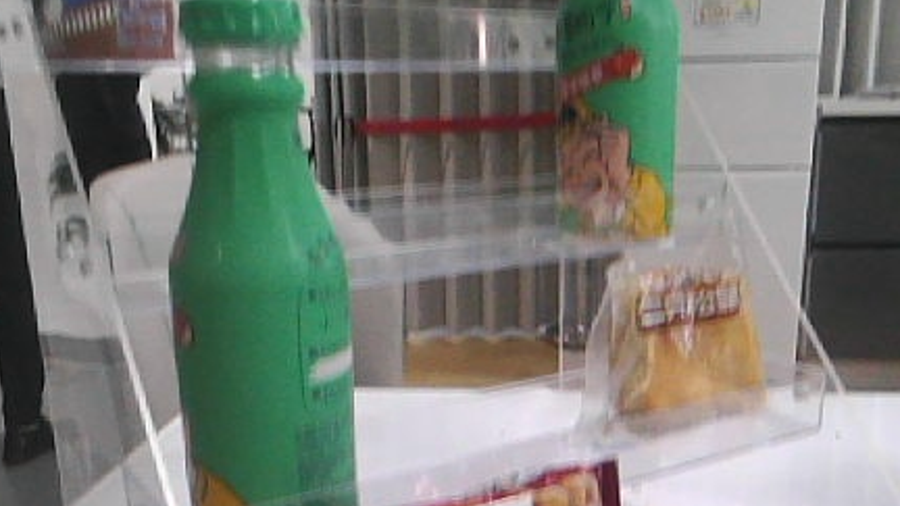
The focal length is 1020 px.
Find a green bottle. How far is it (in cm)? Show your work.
Location: (259, 280)
Opposite edges: (172, 284), (346, 270)
Size in the image = √((346 − 172)² + (284 − 270)²) = 175 px
Real size ≈ 6.2 cm
Distance = focal length × real size ÷ size in the image = 1020 × 6.2 ÷ 175 = 36.1 cm
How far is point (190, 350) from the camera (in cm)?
37.4
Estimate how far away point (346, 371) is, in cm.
39.3
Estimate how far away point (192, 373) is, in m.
0.377
